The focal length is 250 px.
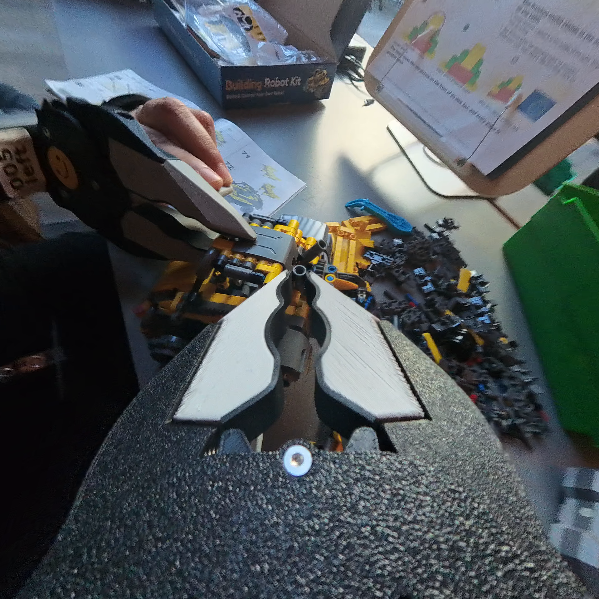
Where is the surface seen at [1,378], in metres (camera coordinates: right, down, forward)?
(-0.276, 0.073, 0.233)

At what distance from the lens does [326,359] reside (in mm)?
80

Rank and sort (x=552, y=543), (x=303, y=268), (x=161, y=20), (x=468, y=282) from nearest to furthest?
(x=303, y=268) < (x=552, y=543) < (x=468, y=282) < (x=161, y=20)

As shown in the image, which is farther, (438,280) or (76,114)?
(438,280)

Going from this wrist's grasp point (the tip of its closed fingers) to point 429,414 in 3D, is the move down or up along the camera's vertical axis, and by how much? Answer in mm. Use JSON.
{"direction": "down", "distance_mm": 44}

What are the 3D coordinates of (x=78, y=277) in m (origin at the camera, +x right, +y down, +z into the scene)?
(-0.289, -0.029, 0.329)

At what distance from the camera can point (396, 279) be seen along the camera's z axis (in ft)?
1.012

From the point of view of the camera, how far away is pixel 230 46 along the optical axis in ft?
1.485

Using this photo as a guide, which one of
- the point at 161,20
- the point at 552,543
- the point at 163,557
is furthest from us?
the point at 161,20

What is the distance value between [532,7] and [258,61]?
15.79 inches

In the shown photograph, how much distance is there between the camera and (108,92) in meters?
0.366

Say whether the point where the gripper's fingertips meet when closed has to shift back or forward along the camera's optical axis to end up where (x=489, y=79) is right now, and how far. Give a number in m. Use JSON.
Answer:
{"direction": "forward", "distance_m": 0.181}

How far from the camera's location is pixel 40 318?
0.931 ft

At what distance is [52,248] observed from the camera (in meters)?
0.342

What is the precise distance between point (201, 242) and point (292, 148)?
1.055 feet

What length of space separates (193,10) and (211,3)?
0.057m

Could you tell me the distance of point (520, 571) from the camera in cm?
3.9

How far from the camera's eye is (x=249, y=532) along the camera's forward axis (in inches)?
1.66

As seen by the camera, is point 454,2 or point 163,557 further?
point 454,2

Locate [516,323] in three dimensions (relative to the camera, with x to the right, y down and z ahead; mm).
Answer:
(279, 31, 323)

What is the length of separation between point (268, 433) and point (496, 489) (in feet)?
0.582

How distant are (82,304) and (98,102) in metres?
0.282

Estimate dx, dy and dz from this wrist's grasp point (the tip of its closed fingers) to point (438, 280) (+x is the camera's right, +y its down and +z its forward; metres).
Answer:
(0.176, -0.009, 0.164)

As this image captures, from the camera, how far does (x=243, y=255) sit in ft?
0.507

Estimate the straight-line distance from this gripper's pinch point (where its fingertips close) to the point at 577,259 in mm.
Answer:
337

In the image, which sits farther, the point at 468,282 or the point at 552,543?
the point at 468,282

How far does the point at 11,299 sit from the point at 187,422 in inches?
14.35
